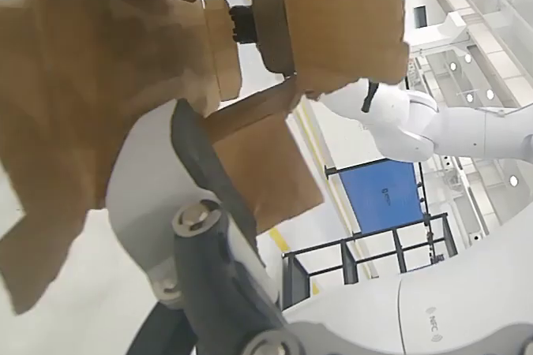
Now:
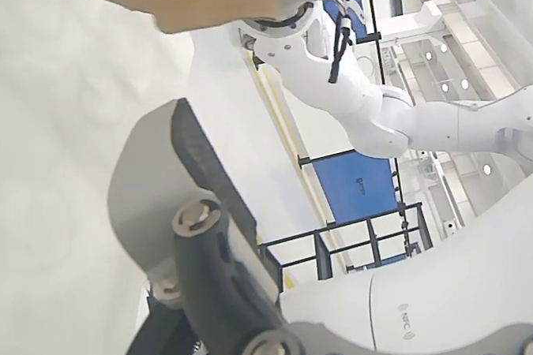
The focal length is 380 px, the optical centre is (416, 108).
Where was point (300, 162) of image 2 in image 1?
[327, 172]
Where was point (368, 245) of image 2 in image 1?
[394, 255]
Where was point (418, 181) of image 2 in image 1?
[444, 193]
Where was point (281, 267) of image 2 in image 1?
[308, 276]
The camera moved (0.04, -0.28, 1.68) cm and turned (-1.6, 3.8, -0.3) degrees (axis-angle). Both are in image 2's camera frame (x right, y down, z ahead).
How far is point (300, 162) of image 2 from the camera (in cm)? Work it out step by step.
In image 1: (327, 172)
Lens distortion: small
Corrected for the turn = (327, 172) rotated by (1.6, -3.8, 0.3) degrees = (300, 162)
Disparity in x = 300 - 300 = 0 px, too small to triangulate
Depth ≈ 419.1 cm
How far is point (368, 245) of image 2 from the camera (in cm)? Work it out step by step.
In image 1: (394, 255)
Lens distortion: small
Corrected for the turn = (394, 255) rotated by (1.6, -3.8, 0.3) degrees = (368, 244)
Disparity in y = 244 - 245 = -1 px, too small to triangulate
Depth ≈ 324.8 cm
